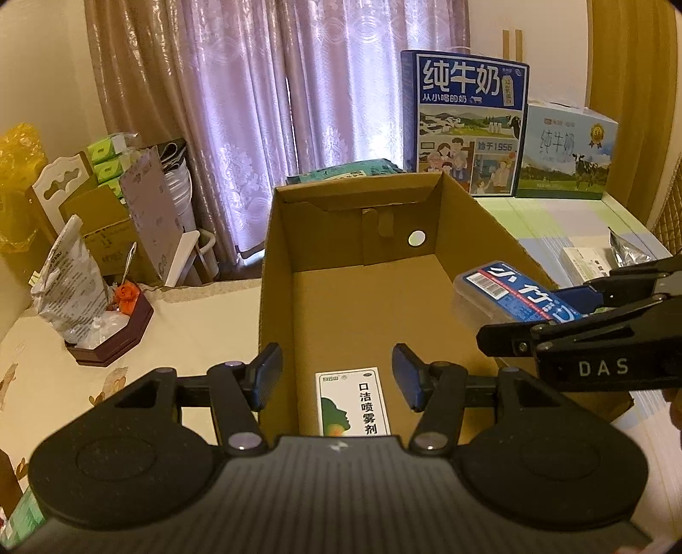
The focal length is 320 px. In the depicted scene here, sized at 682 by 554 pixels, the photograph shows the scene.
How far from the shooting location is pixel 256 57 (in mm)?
1134

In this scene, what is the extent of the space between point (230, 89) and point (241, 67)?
113mm

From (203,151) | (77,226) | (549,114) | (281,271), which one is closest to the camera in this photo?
(281,271)

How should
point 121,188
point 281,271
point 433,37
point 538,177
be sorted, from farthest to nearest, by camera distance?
point 433,37, point 121,188, point 538,177, point 281,271

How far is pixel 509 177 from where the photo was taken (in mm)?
546

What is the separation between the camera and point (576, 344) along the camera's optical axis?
0.09 m

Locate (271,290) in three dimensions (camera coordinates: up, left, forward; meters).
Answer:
(-0.014, 0.054, 0.250)

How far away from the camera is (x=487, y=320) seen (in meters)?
0.17

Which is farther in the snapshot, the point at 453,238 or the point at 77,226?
the point at 77,226

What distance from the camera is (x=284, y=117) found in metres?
1.33

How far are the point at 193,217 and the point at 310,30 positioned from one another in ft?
3.33

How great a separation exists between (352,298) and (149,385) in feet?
1.03

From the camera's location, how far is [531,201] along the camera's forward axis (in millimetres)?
560

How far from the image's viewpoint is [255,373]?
0.350ft

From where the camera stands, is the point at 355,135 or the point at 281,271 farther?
the point at 355,135

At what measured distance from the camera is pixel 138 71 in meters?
1.09

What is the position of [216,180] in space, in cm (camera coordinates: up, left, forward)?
(45.3, 60.5, 143.8)

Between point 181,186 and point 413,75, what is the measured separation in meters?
1.13

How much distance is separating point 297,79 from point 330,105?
0.639 ft

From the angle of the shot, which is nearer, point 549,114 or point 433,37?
point 549,114

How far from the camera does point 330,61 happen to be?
1.18m

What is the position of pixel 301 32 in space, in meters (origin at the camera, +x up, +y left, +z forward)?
(1.033, 0.160, 1.076)

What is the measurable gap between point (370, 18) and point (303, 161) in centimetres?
76.8
